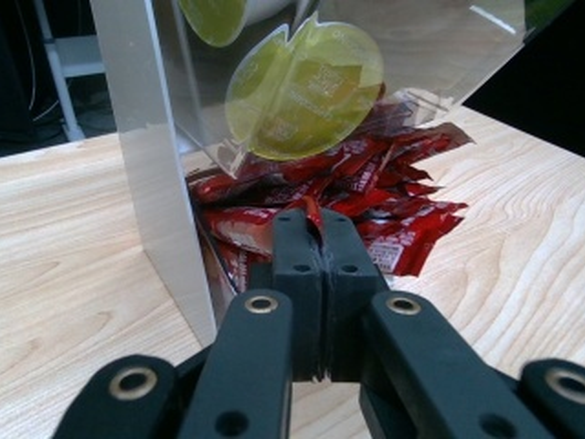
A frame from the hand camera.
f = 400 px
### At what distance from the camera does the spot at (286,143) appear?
Depth: 14.4 cm.

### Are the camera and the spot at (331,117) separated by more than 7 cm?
Yes.

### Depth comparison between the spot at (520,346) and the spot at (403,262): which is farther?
I think the spot at (520,346).

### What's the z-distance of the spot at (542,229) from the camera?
It's 35.7 cm away.

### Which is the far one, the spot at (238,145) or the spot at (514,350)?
The spot at (514,350) is further.

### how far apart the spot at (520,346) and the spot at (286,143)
21.4 cm or so.

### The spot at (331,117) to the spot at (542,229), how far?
Close to 29.9 cm.

